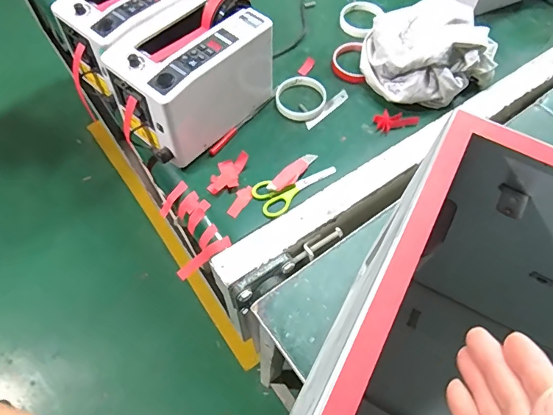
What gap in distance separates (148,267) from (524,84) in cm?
116.1

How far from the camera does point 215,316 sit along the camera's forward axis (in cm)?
125.9

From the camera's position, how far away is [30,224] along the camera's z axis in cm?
141.0

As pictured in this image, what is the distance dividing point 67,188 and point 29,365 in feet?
1.872

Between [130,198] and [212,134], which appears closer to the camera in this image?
[212,134]

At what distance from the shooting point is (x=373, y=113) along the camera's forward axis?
0.713 metres

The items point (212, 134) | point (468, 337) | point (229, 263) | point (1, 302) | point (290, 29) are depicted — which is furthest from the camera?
point (1, 302)

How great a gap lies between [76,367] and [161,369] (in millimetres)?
256

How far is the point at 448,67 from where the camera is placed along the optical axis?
2.223 ft

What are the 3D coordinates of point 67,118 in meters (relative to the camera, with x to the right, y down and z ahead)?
(-0.887, -0.376, 1.815)

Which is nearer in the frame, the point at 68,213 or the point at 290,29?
the point at 290,29

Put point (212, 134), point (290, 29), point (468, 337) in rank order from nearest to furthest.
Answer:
point (468, 337), point (212, 134), point (290, 29)

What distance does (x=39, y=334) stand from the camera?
4.346ft

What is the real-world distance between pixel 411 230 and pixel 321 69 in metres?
0.557

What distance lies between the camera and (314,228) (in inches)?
23.61

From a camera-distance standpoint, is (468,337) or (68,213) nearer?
(468,337)

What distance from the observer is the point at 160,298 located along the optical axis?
1.402m

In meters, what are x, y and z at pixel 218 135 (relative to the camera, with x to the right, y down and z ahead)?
(-0.089, -0.111, 0.657)

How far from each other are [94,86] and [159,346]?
36.73 inches

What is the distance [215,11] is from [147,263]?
992 mm

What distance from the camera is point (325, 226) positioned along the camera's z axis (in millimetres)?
606

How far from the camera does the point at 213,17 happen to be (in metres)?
0.609

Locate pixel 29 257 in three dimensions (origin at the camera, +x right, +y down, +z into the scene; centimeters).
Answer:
(-79.0, 15.9, 137.1)
